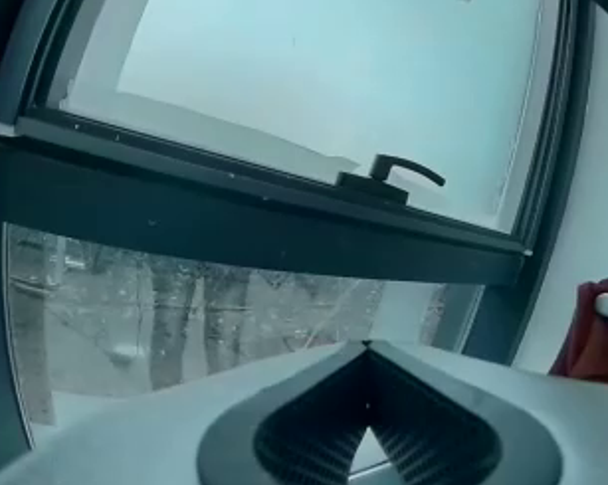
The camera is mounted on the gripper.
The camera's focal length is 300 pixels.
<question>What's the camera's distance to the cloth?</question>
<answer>Approximately 23.1 cm.</answer>
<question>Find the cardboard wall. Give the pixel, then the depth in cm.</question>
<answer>There isn't a cardboard wall in this view.</answer>
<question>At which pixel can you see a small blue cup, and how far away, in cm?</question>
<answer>I don't see a small blue cup.</answer>
